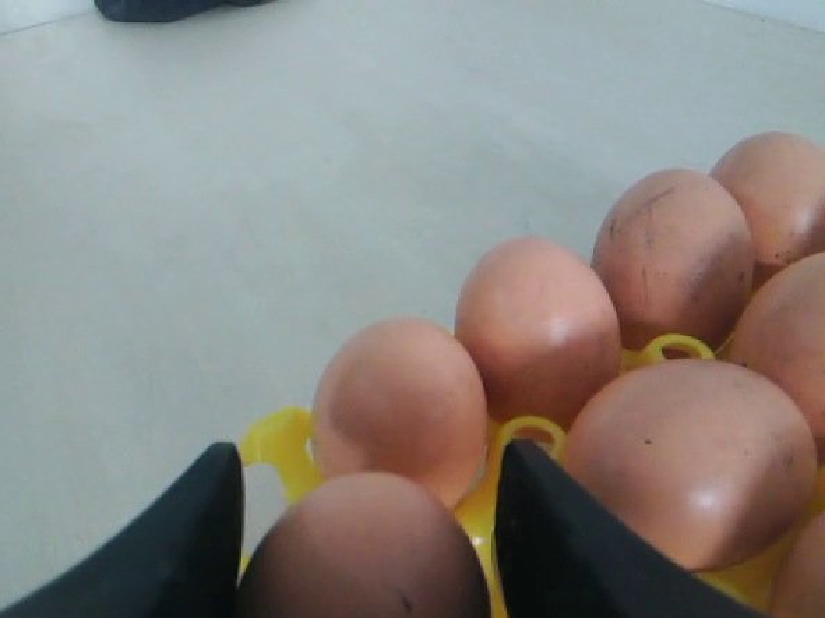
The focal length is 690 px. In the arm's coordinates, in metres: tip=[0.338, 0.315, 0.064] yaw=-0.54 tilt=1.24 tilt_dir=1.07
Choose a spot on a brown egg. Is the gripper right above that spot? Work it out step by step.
Brown egg: at (365, 579)
Going straight down, the gripper lands: below the picture
Gap right in the picture ≈ 0.000 m
Gap up in the picture ≈ -0.026 m, after correcting for the viewing angle (in raw pixels, the point is above the landing spot)
Picture right, in the arm's axes = (cos(yaw), sin(yaw)) = (cos(-0.54), sin(-0.54)) = (0.858, -0.514)
Picture up, in the arm's axes = (-sin(yaw), cos(yaw)) = (0.514, 0.858)
Move = gap right × picture right + gap up × picture up = 0.000 × (0.858, -0.514) + (-0.026) × (0.514, 0.858) = (-0.013, -0.022) m
Target = tip + move = (0.338, 0.315) + (-0.013, -0.022) = (0.325, 0.293) m
Distance to move = √((-0.013)² + (-0.022)²) = 0.026 m
Lined up (within 0.02 m)? 0.026 ≥ 0.02, so no
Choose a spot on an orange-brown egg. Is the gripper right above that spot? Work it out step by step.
Orange-brown egg: at (398, 403)
Going straight down, the gripper lands: below the picture
Gap right in the picture ≈ 0.004 m
Gap up in the picture ≈ 0.033 m
Picture right, in the arm's axes = (cos(yaw), sin(yaw)) = (cos(-0.54), sin(-0.54)) = (0.858, -0.514)
Picture up, in the arm's axes = (-sin(yaw), cos(yaw)) = (0.514, 0.858)
Move = gap right × picture right + gap up × picture up = 0.004 × (0.858, -0.514) + 0.033 × (0.514, 0.858) = (0.020, 0.026) m
Target = tip + move = (0.338, 0.315) + (0.020, 0.026) = (0.358, 0.341) m
Distance to move = √(0.020² + 0.026²) = 0.033 m
Lined up (within 0.02 m)? 0.033 ≥ 0.02, so no
